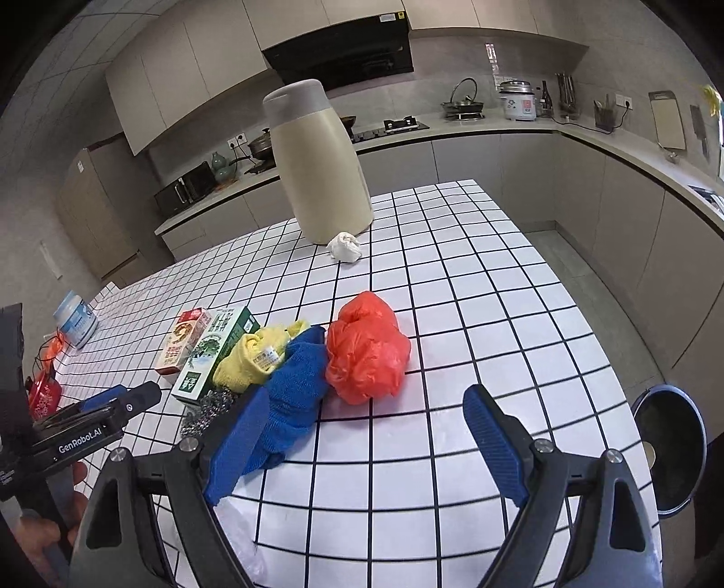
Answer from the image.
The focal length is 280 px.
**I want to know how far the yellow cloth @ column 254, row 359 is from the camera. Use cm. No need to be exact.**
22 cm

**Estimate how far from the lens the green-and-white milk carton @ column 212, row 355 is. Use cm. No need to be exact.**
27 cm

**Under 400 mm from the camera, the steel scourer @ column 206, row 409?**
Yes

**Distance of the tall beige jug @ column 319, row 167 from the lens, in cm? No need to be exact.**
35 cm

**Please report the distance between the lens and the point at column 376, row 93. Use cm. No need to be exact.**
156 cm

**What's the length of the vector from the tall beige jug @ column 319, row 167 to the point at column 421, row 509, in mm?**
409 mm

